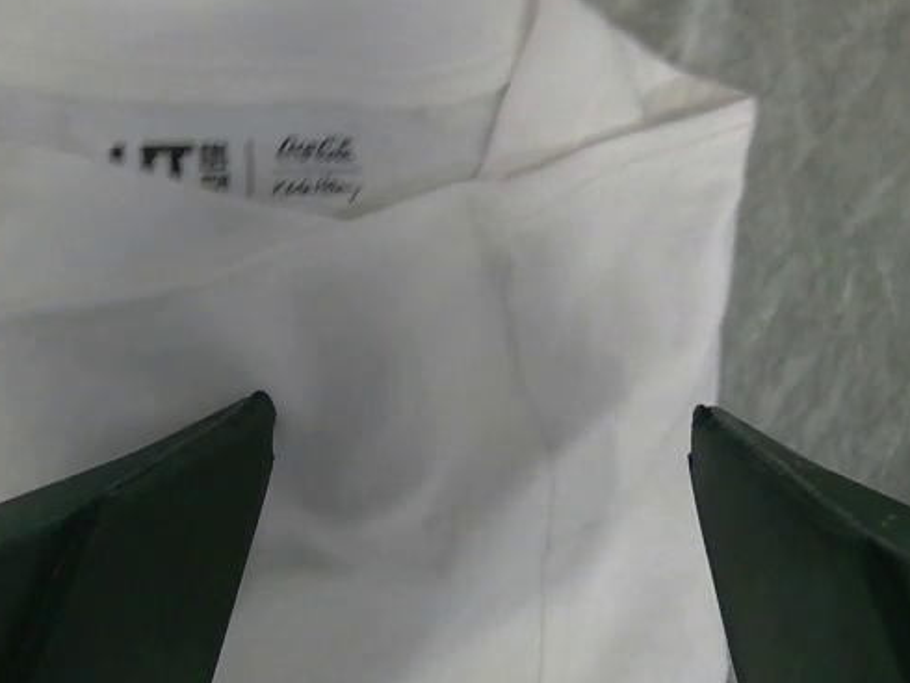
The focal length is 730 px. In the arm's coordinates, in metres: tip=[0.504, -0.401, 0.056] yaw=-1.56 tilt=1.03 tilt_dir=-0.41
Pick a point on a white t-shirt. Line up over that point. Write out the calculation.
White t-shirt: at (455, 238)
Where the gripper would land: (407, 404)
Offset right in the image ≈ 0.011 m
Offset up in the image ≈ 0.041 m
Image right, in the arm's axes = (cos(yaw), sin(yaw)) = (cos(-1.56), sin(-1.56)) = (0.011, -1.000)
Image up, in the arm's axes = (-sin(yaw), cos(yaw)) = (1.000, 0.011)
Move = offset right * image right + offset up * image up = 0.011 * (0.011, -1.000) + 0.041 * (1.000, 0.011) = (0.041, -0.011) m
Goal = tip + move = (0.504, -0.401) + (0.041, -0.011) = (0.545, -0.412) m
Length of the move = sqrt(0.041^2 + (-0.011)^2) = 0.042 m
Lined up before moving (within 0.02 m)? 0.042 >= 0.02, so no
